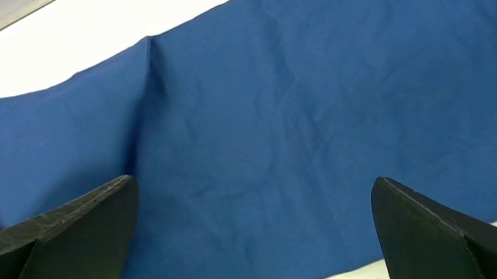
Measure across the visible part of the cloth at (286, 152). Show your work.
Real size ≈ 36.6 cm
Opposite edges: (220, 5), (340, 272)
Size in the image = sqrt((340 - 220)^2 + (272 - 5)^2) = 293 px
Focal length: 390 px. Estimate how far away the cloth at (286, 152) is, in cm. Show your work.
Depth = focal length * real size / size in the image = 390 * 36.6 / 293 = 48.7 cm
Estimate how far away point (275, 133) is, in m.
0.46
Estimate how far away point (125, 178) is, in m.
0.14
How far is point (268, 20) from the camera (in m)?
0.50
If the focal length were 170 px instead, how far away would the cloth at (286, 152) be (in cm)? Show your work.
Depth = focal length * real size / size in the image = 170 * 36.6 / 293 = 21.2 cm
